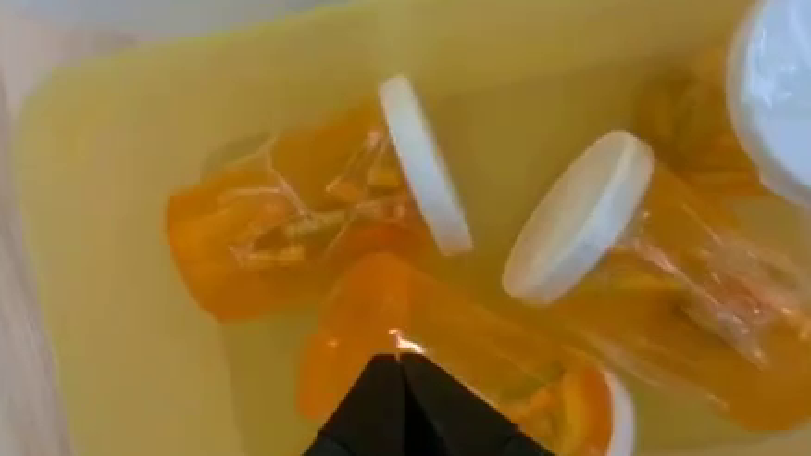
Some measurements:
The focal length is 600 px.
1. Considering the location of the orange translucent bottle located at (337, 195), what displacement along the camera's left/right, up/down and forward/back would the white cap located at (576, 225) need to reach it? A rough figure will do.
Left by 50 mm, up by 10 mm, forward by 24 mm.
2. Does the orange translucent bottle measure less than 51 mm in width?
Yes.
